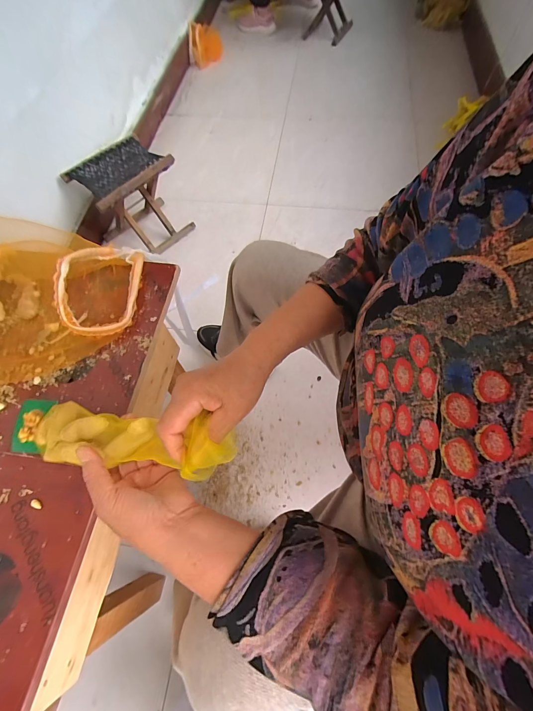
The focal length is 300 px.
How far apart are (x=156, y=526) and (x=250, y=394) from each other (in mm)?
136

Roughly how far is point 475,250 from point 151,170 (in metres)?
1.028

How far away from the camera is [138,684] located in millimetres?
641

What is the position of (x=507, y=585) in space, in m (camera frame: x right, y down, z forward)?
(0.116, 0.111, 0.146)

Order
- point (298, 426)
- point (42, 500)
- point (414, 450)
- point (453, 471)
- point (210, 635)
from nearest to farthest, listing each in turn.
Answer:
point (453, 471), point (414, 450), point (210, 635), point (42, 500), point (298, 426)

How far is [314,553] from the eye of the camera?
271 mm

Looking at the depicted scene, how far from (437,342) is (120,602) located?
68.2 cm

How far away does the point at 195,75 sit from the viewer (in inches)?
71.50

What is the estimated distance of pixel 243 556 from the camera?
24.9cm

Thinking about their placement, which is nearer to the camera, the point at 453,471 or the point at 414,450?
the point at 453,471

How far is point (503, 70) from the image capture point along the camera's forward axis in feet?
4.908

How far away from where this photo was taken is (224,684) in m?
0.243

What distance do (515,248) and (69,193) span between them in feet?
4.314

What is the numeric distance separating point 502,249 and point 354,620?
0.893 ft

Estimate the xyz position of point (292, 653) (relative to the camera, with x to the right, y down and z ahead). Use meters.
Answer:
(0.019, 0.217, 0.221)

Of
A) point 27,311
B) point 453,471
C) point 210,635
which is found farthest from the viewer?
point 27,311

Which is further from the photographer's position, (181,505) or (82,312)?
(82,312)

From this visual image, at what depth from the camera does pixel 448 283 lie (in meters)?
0.196

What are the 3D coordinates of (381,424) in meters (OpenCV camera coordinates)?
(0.087, 0.052, 0.230)

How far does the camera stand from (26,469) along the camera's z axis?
36.0cm

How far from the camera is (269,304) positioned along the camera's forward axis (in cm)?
48.2

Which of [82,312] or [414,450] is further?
[82,312]

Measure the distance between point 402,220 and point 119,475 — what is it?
38.0cm
